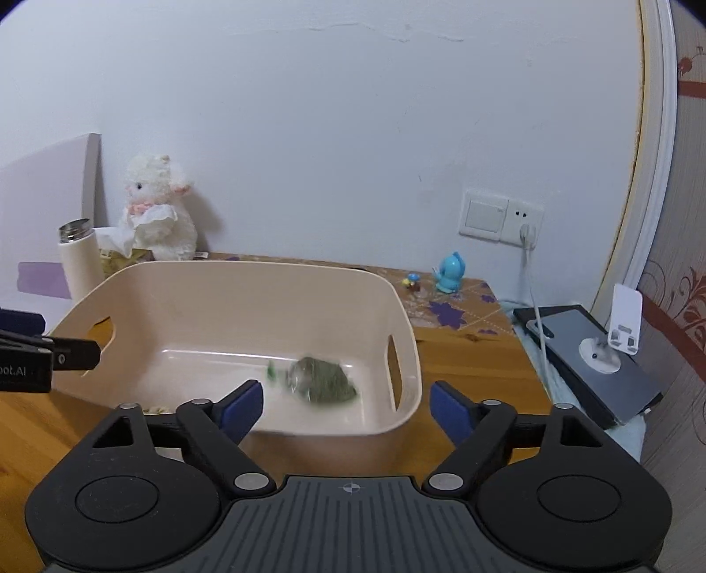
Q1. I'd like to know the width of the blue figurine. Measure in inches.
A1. 1.8 inches

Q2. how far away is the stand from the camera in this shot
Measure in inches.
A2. 18.3 inches

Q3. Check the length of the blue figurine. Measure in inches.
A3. 2.9 inches

